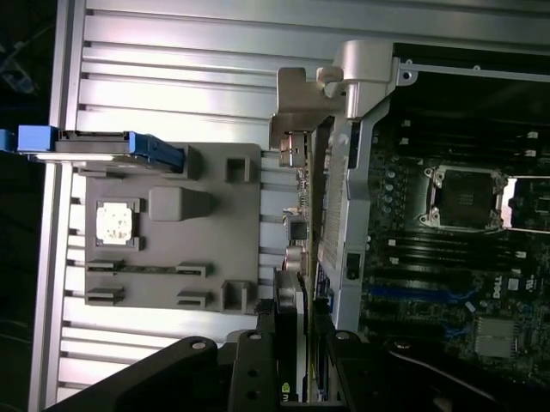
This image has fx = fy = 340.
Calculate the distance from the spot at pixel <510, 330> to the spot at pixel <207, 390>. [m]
0.429
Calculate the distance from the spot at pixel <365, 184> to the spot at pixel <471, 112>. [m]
0.201
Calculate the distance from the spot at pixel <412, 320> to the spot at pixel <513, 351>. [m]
0.123
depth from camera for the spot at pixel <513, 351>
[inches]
15.5
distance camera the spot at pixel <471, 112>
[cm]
36.9
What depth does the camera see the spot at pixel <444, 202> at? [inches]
15.6
